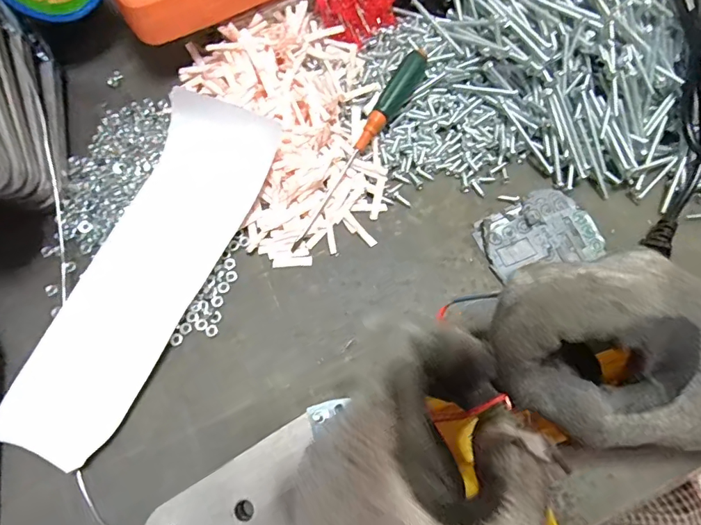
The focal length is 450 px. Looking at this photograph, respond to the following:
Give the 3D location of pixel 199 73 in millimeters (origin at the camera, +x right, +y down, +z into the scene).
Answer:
(-100, -126, 300)

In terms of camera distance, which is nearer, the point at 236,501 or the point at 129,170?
the point at 236,501

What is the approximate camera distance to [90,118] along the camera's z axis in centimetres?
30.9

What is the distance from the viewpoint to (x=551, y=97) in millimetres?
286

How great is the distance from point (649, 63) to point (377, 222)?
0.640 feet

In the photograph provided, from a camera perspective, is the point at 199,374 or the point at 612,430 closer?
the point at 612,430

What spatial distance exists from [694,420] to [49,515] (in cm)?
29.5

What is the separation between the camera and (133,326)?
251 mm

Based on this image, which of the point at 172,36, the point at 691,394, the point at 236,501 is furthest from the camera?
the point at 172,36

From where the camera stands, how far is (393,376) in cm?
14.9

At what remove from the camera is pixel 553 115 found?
28.9 centimetres

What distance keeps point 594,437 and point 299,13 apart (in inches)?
11.81

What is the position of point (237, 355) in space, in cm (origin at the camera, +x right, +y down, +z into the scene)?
(-6.5, 5.4, 25.9)

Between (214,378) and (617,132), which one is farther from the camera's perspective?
(617,132)

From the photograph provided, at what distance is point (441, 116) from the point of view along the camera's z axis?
1.000 feet

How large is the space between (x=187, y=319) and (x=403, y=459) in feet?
0.556

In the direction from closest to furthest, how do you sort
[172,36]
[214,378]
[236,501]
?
1. [236,501]
2. [214,378]
3. [172,36]

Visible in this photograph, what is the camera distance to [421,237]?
287mm

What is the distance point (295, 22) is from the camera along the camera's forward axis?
0.306m

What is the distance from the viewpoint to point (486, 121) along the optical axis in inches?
12.06

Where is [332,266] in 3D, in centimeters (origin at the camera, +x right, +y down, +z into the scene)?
(-1.1, 0.2, 27.7)

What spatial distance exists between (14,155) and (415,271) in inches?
9.16

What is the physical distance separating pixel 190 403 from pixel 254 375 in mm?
37
